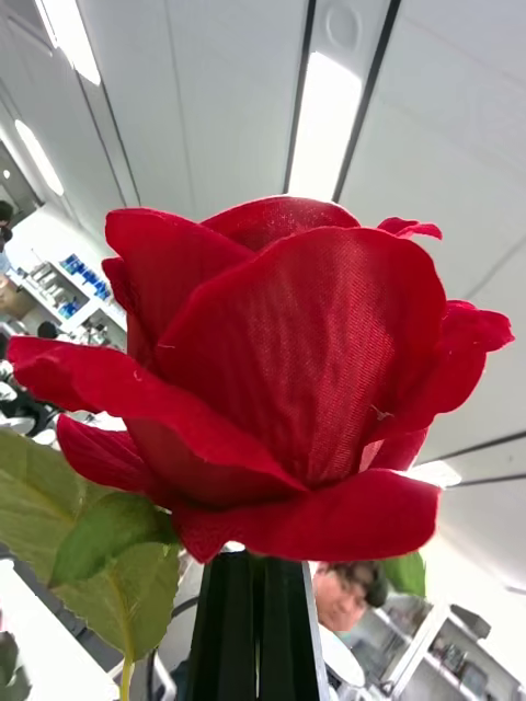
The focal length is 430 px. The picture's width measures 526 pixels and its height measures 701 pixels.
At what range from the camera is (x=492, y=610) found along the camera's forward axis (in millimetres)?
5460

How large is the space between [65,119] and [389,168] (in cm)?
371.8

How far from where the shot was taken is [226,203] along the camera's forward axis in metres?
3.578

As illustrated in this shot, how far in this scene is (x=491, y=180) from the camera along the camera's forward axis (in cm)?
191.1

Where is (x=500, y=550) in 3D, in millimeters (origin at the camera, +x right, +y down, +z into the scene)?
(2822, 2357, 5009)

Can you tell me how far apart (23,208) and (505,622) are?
8767mm

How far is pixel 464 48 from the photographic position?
1.599m

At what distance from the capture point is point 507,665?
5060 millimetres

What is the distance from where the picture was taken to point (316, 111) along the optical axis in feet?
7.441

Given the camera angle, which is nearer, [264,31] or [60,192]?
[264,31]

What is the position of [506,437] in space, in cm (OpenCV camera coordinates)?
(190.6, 67.4, 330.1)

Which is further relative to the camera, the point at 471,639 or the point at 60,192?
the point at 60,192

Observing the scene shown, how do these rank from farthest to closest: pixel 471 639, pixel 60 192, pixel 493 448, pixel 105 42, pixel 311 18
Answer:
pixel 60 192 → pixel 471 639 → pixel 493 448 → pixel 105 42 → pixel 311 18

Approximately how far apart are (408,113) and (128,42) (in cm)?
207.3

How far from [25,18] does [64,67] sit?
0.401m

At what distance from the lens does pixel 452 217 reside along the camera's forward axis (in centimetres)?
221.0

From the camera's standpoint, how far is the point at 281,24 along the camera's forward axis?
2.006 metres

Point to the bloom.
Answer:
(274, 372)
